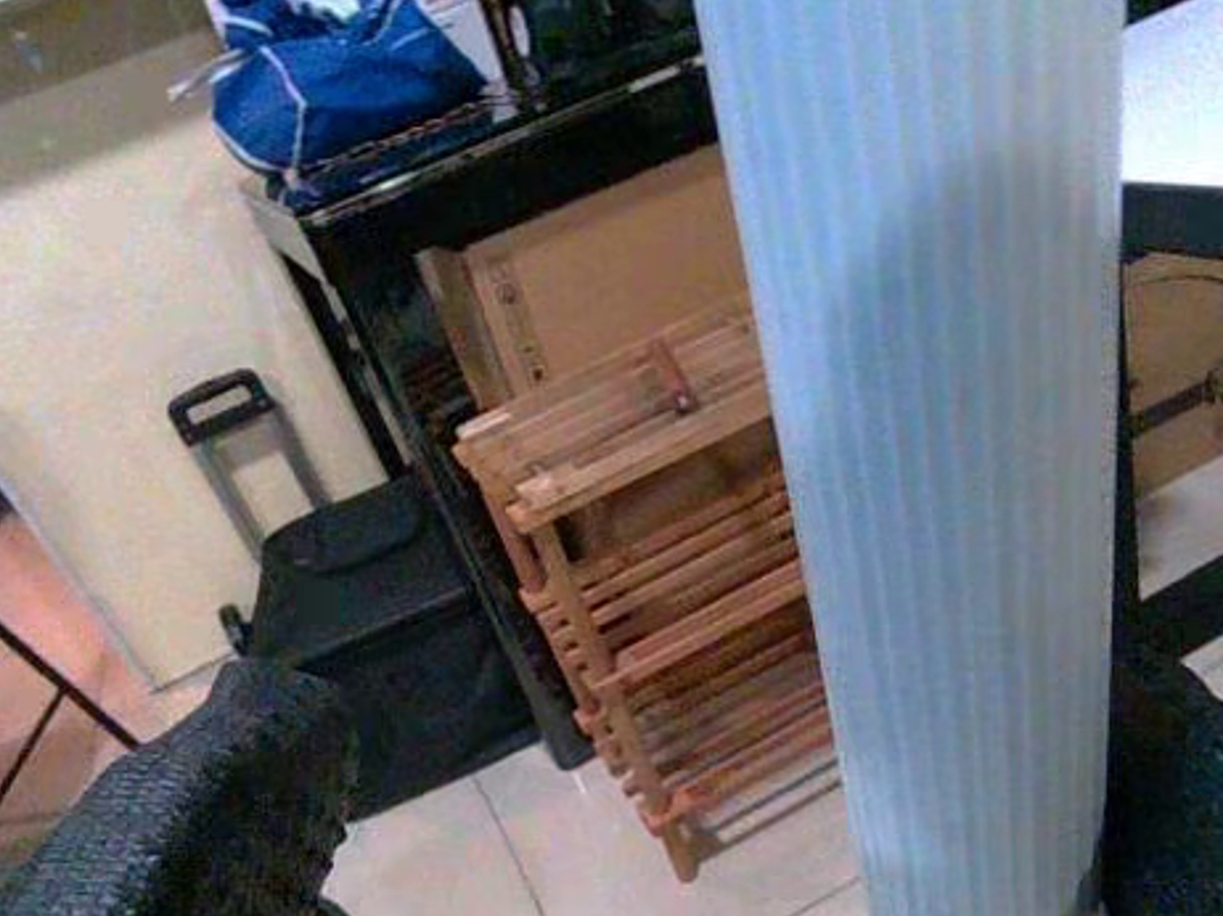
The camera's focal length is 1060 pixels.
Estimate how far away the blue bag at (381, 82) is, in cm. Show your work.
Actual size ≈ 30.7 cm
Edges: (213, 82), (483, 82)
Apparent size = 483 − 213 = 270 px
Depth = focal length × actual size / apparent size = 1060 × 30.7 / 270 = 120.5 cm
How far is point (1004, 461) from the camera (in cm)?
6.6
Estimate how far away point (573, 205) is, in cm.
103.0
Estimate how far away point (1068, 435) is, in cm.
6.7
